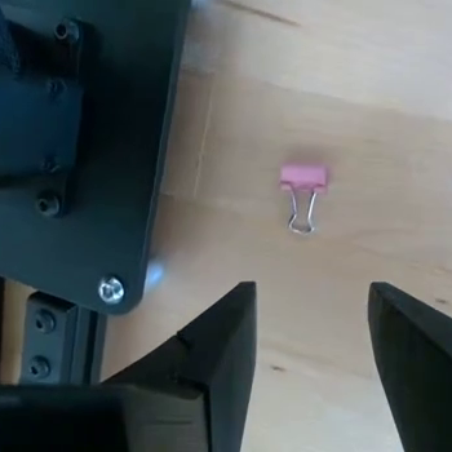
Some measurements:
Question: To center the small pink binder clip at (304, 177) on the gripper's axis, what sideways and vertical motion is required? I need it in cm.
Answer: right 0.3 cm, up 2.3 cm

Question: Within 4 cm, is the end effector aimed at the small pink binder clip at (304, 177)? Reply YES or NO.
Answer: YES

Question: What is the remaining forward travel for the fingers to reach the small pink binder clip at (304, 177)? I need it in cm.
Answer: 4.0 cm

